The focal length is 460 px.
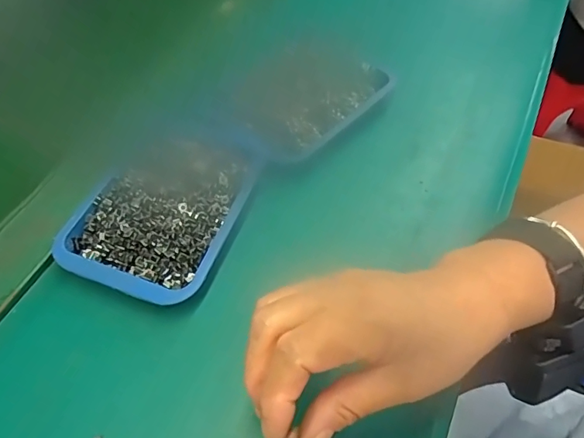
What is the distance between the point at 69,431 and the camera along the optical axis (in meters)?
0.283

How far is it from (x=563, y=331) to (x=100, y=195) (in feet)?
1.061

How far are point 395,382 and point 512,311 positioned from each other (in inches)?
2.85

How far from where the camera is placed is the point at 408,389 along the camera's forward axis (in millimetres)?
206

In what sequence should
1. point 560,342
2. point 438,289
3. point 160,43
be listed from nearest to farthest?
point 438,289, point 560,342, point 160,43

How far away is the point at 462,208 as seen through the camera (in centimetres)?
36.3

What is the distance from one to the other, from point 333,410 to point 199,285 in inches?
5.71

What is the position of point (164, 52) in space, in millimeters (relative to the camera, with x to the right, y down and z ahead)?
(-197, -256, 708)

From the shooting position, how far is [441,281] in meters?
0.233

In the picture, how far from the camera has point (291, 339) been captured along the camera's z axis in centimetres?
19.3

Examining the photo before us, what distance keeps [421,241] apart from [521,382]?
0.429 feet

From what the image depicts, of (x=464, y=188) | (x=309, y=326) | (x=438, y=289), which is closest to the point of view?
(x=309, y=326)

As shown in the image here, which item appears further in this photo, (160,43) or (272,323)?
(160,43)

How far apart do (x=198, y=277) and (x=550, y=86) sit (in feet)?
3.447

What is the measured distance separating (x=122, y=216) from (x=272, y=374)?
20.4 centimetres

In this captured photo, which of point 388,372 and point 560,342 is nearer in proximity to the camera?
point 388,372

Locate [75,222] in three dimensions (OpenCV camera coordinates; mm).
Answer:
(-163, 2, 346)

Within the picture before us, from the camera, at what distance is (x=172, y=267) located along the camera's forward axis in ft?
1.064

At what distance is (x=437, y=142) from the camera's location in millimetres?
417

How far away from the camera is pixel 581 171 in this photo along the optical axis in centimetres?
98.7

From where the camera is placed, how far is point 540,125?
1.077 metres

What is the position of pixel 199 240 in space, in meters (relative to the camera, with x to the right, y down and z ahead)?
(-0.067, 0.016, 0.334)

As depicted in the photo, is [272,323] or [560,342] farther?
[560,342]
